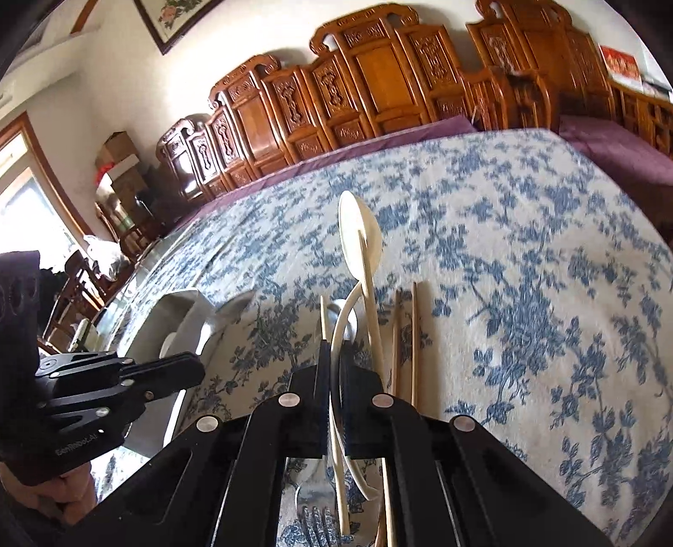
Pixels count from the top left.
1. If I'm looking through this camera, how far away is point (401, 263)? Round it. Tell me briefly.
The distance from the camera to point (401, 263) is 25 centimetres.
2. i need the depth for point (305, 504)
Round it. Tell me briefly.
In this image, the depth of point (305, 504) is roughly 12 centimetres.
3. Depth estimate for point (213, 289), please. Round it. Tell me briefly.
In this image, the depth of point (213, 289) is roughly 37 centimetres.
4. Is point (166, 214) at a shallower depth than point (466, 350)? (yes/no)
No.
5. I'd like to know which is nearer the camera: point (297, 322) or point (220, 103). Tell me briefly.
The nearer to the camera, of point (297, 322) and point (220, 103), is point (297, 322).
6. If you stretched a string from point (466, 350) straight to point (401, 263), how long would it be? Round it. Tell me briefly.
The distance from point (466, 350) to point (401, 263) is 11 centimetres.
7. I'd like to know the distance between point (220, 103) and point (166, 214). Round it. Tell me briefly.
The vector from point (220, 103) to point (166, 214) has a length of 93 centimetres.
